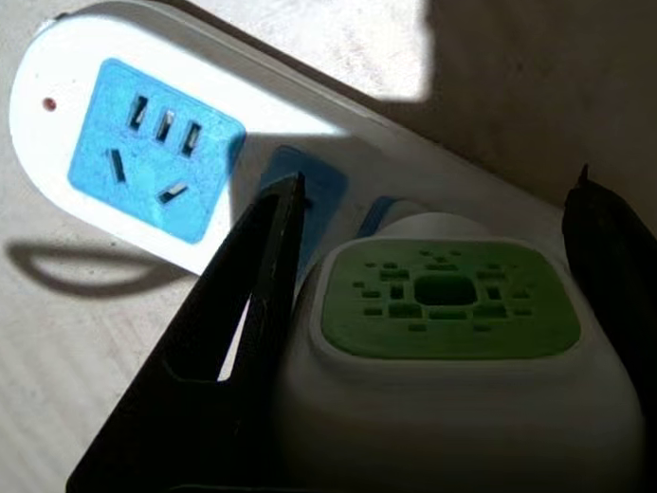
[request] Estimate depth: pixel (97,320).
[reply] It's 18.5cm away.
[request] Judging by depth only, is pixel (29,448) nearer to the viewer than pixel (299,47)?
[reply] No
[request] Where along the depth axis is pixel (322,20), counting from the camera?
[reply] About 14.8cm.
[request] Compare the depth of pixel (340,397) and pixel (49,268); which is closer to the camera?
[reply] That's pixel (340,397).
[request] How far do you reckon pixel (49,268) is from pixel (299,47)?
[reply] Best guess: 9.3cm.
[request] Less than 10cm from the camera: is that where pixel (114,381) is?
[reply] No
